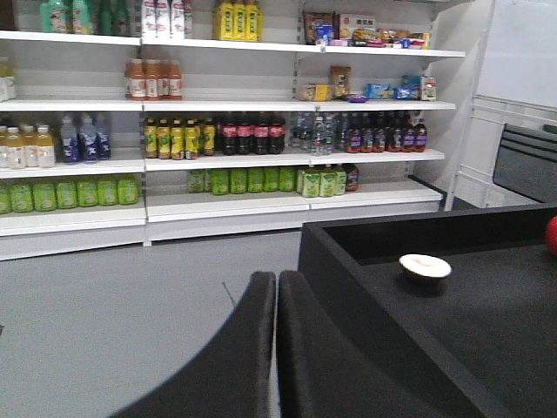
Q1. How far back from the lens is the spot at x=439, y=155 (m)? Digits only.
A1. 2.689

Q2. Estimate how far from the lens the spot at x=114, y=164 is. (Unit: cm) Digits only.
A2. 217.6

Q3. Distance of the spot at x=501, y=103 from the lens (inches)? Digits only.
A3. 83.9

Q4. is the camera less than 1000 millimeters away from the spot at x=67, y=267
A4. no

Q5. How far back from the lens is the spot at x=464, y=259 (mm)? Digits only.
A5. 788

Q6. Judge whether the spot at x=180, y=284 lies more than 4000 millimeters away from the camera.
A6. no

